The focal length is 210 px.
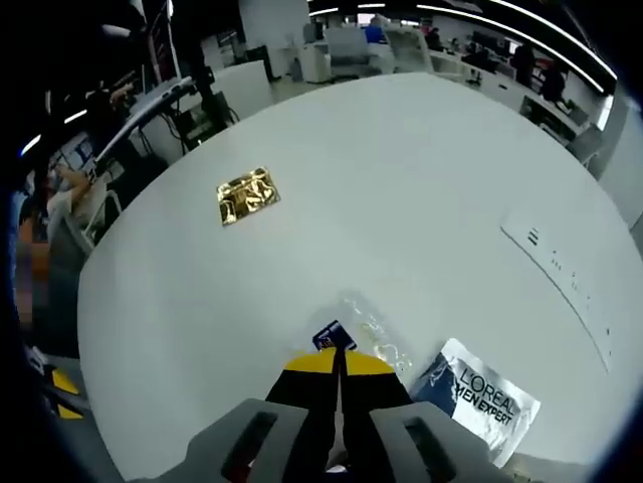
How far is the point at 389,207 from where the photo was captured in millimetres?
181

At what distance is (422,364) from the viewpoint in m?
0.12

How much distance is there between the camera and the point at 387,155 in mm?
222

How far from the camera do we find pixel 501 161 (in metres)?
0.22

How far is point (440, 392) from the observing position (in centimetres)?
10.0

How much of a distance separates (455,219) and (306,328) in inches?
6.10

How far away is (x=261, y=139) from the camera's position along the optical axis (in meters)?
0.27

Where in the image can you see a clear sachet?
[374,327]

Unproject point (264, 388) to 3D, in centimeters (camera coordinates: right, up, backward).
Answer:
(-4.6, -9.0, -11.4)

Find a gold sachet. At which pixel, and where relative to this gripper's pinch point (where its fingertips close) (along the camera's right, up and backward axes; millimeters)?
[247, 195], offset (-103, 114, -78)

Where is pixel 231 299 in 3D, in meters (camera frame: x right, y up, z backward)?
(-0.080, -0.037, -0.148)

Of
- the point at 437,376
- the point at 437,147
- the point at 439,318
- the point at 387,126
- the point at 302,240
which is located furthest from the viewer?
the point at 387,126

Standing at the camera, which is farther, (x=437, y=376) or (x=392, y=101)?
(x=392, y=101)

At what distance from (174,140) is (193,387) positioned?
1.66 m

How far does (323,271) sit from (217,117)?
61.8cm

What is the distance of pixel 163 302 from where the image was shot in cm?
14.9

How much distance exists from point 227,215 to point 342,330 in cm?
15.7

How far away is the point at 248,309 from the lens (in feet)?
0.47
